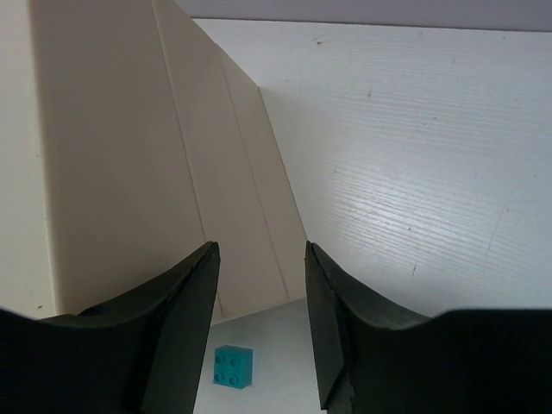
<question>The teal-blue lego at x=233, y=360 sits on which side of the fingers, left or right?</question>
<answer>Left.</answer>
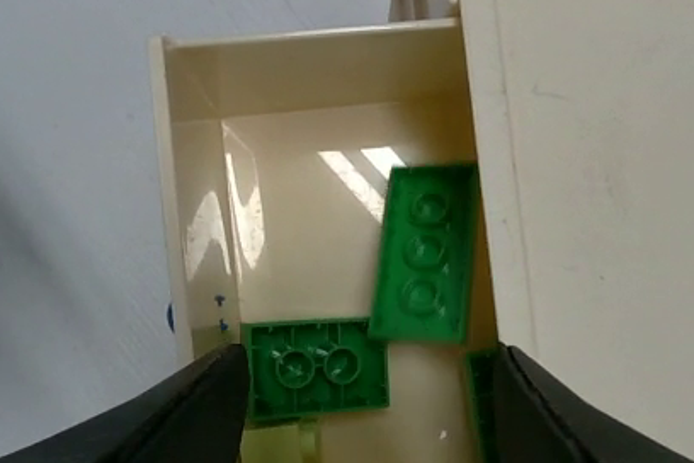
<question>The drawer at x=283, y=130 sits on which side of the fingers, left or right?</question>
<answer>Left.</answer>
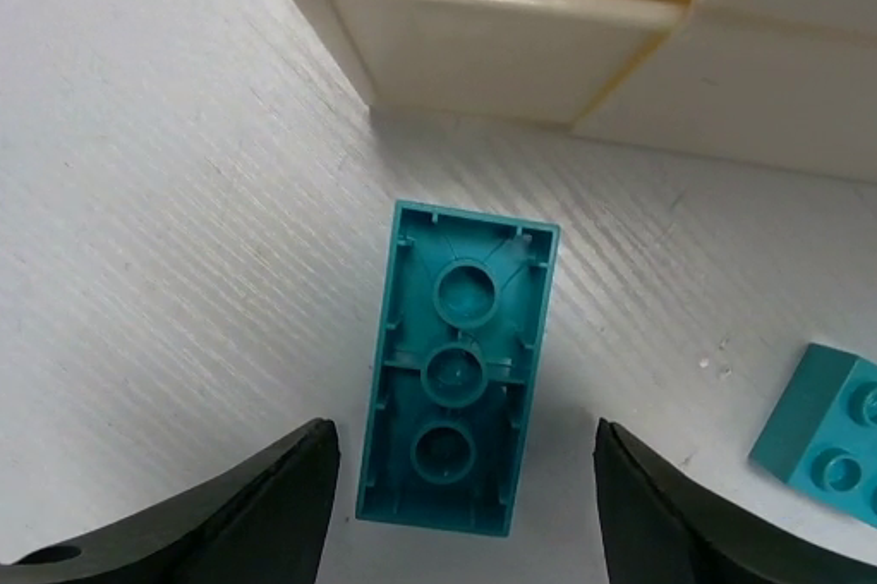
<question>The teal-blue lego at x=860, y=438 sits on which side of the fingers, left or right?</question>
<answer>Right.</answer>
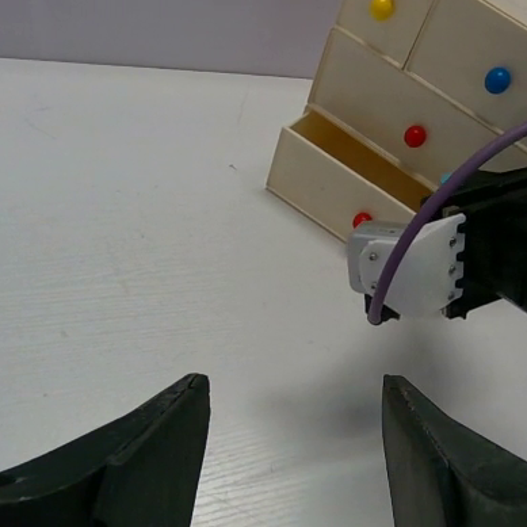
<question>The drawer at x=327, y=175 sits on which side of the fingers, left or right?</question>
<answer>Right.</answer>
